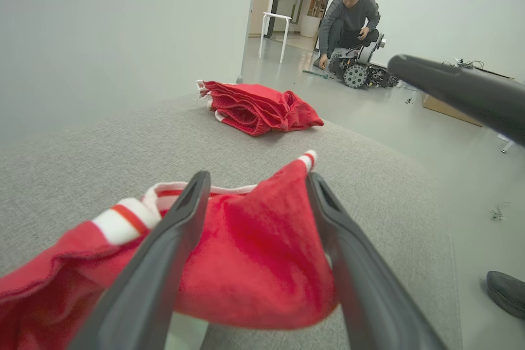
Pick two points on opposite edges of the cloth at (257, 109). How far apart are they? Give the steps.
True span ≈ 17.0 cm
Endpoints: (209, 106), (316, 114)
Span in pixels = √((316 - 209)² + (114 - 106)²) = 107 px
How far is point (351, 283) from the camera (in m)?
0.062
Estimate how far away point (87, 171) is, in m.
0.225
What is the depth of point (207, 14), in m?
0.755
